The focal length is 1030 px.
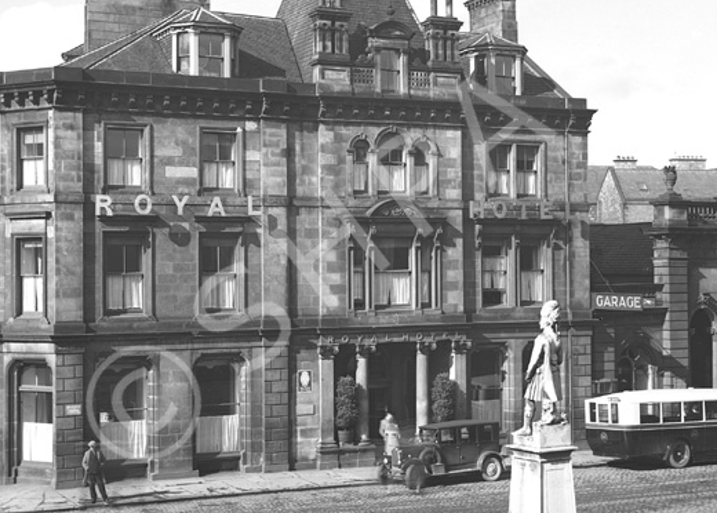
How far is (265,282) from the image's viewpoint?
3478 cm

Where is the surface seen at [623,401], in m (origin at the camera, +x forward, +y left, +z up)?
(34.02, -8.67, -4.76)

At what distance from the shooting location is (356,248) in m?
36.2

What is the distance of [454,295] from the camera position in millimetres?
37537

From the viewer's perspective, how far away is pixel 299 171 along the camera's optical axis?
117 ft

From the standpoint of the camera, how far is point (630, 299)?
40664mm

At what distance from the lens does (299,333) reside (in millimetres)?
35107

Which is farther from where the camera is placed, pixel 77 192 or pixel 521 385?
pixel 521 385

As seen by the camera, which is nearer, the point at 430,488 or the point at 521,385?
the point at 430,488

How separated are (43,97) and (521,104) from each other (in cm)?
1731

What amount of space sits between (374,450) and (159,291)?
933 centimetres

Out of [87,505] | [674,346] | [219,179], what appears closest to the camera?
[87,505]

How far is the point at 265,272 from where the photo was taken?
3478cm

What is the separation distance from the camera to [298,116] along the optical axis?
3555 centimetres

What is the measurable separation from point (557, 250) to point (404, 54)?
373 inches

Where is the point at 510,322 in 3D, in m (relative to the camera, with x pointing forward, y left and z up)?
(38.41, -5.63, -2.43)

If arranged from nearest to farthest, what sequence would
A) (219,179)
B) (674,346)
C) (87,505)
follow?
(87,505)
(219,179)
(674,346)

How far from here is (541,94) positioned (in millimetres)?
40805

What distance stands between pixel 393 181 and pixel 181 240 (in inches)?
318

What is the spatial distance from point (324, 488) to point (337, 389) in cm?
465

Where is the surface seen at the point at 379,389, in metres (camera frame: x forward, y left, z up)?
(37.02, -0.76, -4.77)

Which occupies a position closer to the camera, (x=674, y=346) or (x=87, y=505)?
(x=87, y=505)

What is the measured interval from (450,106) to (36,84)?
1444 cm
